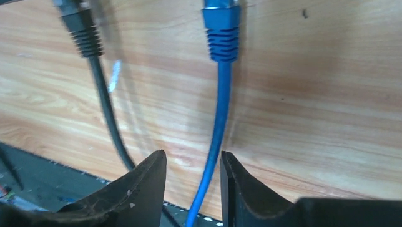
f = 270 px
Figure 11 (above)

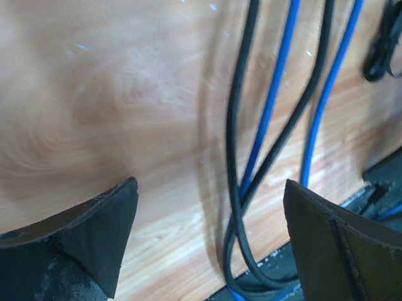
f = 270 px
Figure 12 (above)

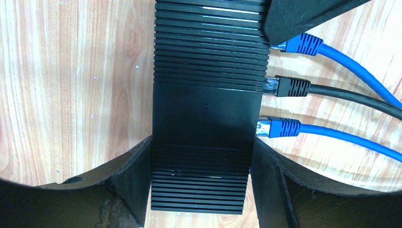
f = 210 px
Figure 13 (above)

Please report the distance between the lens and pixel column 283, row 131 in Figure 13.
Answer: Roughly 139 millimetres.
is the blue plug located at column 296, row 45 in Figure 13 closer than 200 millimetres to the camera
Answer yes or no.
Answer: Yes.
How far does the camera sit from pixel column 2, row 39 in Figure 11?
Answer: Roughly 189 millimetres.
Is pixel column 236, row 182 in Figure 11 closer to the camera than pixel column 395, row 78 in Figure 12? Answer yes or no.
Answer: Yes.
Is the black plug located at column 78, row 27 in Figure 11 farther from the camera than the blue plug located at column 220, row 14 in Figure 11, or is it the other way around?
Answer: The black plug.
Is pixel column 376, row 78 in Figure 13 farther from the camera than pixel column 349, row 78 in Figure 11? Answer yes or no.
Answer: Yes.
